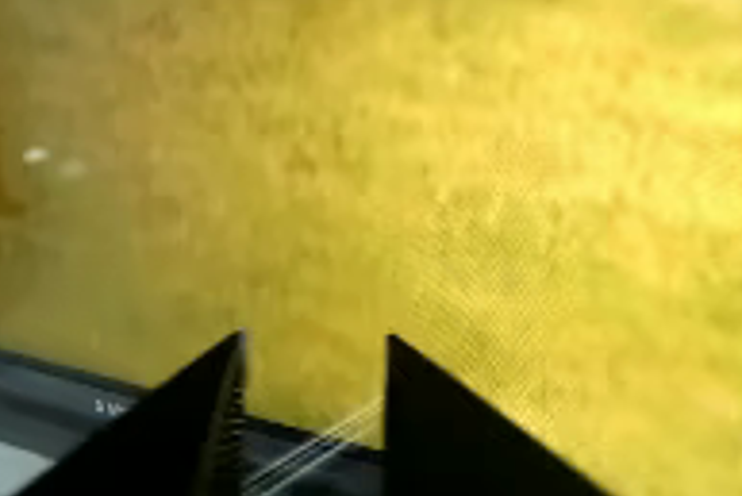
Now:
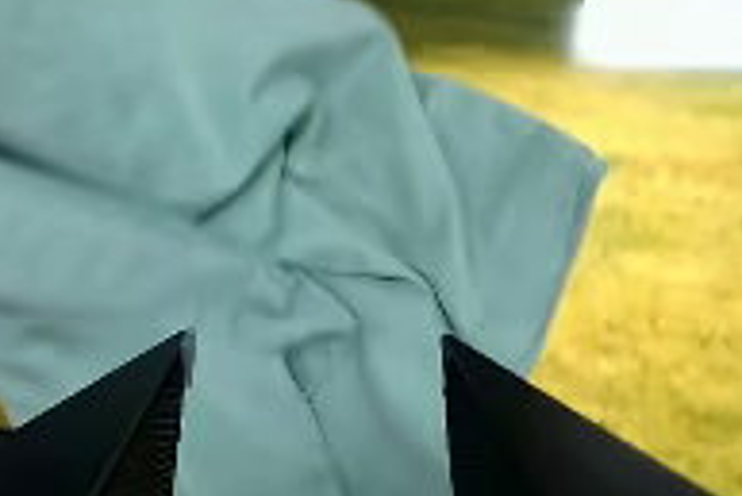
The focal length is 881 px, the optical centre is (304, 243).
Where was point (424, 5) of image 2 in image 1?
out of view
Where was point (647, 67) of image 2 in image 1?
out of view
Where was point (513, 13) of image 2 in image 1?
out of view
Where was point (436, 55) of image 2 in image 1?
out of view
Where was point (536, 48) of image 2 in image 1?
out of view
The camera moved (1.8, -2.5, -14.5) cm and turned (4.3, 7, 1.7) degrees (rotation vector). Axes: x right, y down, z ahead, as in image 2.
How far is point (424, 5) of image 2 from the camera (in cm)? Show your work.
In image 1: out of view, so can't triangulate
Depth ≈ 40.8 cm
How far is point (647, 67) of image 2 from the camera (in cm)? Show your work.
In image 1: out of view, so can't triangulate
Depth ≈ 37.7 cm
